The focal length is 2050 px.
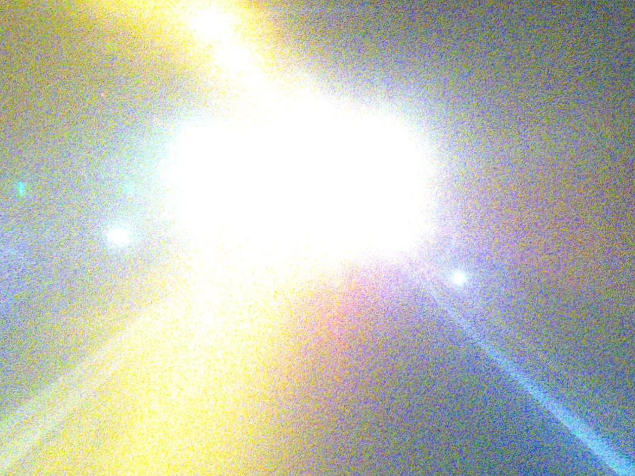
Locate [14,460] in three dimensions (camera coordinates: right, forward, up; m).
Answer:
(-1.68, 11.42, -1.22)

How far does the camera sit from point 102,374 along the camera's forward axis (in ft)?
55.4

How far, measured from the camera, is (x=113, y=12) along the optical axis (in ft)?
138

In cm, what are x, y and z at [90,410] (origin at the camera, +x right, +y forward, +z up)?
(-155, 1401, -117)

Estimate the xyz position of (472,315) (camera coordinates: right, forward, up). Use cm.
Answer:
(182, 2403, -90)

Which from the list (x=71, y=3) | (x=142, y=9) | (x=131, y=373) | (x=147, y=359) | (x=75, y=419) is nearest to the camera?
(x=75, y=419)

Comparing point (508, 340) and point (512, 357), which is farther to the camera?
point (508, 340)

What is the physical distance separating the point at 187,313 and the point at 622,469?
44.2 feet

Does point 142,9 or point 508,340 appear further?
point 142,9

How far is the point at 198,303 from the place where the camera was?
26.0 m

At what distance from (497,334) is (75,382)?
6.40 m

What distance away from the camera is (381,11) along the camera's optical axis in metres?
41.9

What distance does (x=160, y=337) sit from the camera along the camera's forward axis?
20.3m

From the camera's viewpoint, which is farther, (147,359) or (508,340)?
(508,340)

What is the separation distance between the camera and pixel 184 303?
85.1 feet

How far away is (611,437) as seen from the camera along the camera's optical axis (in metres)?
12.5

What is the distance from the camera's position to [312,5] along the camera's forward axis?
41.9 meters

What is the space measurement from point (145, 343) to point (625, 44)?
741cm

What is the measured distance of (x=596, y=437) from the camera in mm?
12529

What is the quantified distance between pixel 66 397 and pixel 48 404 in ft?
1.72

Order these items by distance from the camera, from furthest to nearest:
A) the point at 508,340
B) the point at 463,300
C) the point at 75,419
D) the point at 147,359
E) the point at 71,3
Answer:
1. the point at 71,3
2. the point at 463,300
3. the point at 508,340
4. the point at 147,359
5. the point at 75,419

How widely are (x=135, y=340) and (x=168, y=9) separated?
874 inches

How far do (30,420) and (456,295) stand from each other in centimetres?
1529
